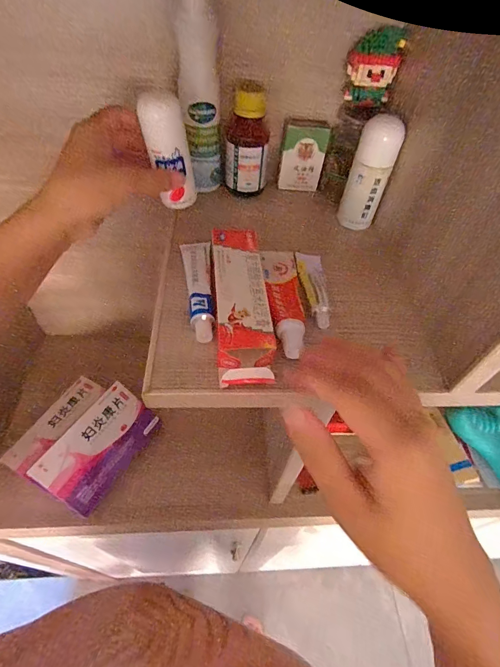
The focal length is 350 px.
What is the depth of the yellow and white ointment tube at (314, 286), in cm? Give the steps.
Edge pixels: (305, 254), (324, 329)
Real size: about 6.9 cm
Size in pixels = sqrt((324 - 305)^2 + (329 - 254)^2) = 77 px
Distance = focal length * real size / size in pixels = 350 * 6.9 / 77 = 31.4 cm
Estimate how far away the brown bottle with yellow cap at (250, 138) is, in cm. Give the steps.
Edge pixels: (253, 80), (240, 196)
Real size: about 12.3 cm
Size in pixels = sqrt((253 - 240)^2 + (196 - 80)^2) = 117 px
Distance = focal length * real size / size in pixels = 350 * 12.3 / 117 = 36.8 cm
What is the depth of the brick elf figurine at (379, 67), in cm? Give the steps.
Edge pixels: (384, 25), (362, 108)
Real size: about 8.1 cm
Size in pixels = sqrt((384 - 362)^2 + (108 - 25)^2) = 86 px
Distance = focal length * real size / size in pixels = 350 * 8.1 / 86 = 33.0 cm
